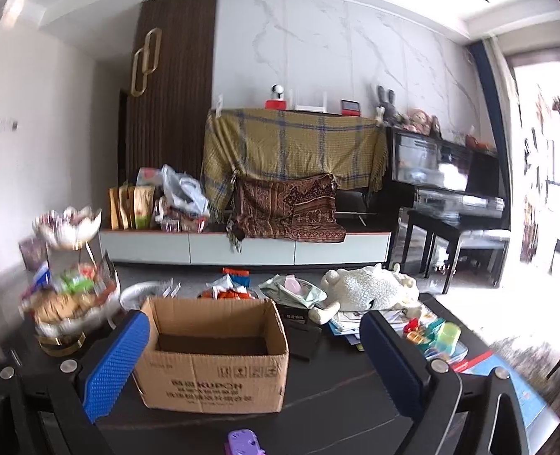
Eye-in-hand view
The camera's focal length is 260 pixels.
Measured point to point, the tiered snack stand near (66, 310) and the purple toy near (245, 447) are 0.43 metres apart.
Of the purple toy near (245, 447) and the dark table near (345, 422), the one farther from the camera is the dark table.
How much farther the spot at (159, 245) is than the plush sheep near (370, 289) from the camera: 0.87 metres.
